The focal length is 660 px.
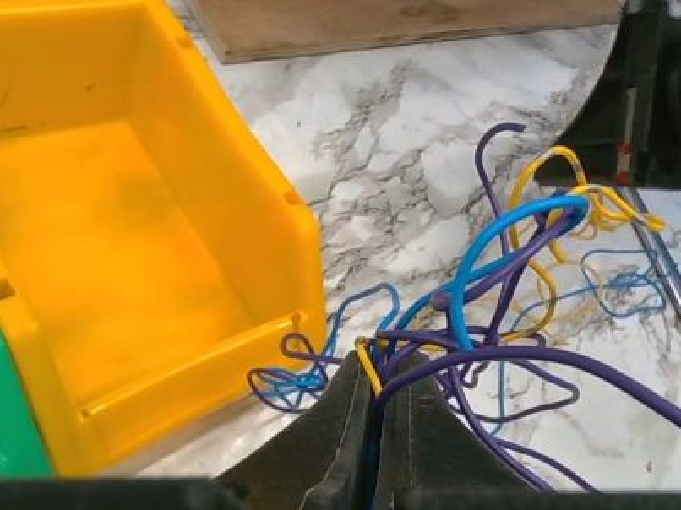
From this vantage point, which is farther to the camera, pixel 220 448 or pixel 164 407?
pixel 220 448

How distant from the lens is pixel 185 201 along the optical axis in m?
0.343

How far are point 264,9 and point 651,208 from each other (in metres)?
0.327

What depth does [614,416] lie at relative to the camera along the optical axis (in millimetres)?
383

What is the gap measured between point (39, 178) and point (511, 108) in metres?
0.334

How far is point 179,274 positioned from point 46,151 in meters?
0.088

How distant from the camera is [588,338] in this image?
409 millimetres

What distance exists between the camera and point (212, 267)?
33.8 cm

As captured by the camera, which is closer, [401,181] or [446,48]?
[401,181]

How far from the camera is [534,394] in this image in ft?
1.219

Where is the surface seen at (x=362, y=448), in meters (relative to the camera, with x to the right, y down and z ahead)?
(0.003, 0.027, 0.092)

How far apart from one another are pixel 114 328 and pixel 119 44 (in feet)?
0.423

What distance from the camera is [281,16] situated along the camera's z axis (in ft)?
1.457

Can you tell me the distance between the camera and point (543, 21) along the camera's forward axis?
0.573 metres

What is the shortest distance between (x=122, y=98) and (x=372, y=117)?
16.1 centimetres

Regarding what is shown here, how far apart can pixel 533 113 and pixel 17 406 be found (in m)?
0.420

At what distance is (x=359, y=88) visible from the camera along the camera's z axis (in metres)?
0.453

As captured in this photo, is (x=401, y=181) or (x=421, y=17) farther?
(x=421, y=17)

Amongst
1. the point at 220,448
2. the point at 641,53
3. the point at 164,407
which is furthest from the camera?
the point at 641,53

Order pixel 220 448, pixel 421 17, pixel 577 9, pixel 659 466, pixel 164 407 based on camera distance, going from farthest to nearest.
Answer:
pixel 577 9, pixel 421 17, pixel 659 466, pixel 220 448, pixel 164 407

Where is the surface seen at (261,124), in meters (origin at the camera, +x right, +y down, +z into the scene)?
(-0.046, -0.077, 0.405)

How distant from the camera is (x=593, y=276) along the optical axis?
442mm

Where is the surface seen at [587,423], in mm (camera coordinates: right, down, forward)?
(146, 99, 373)
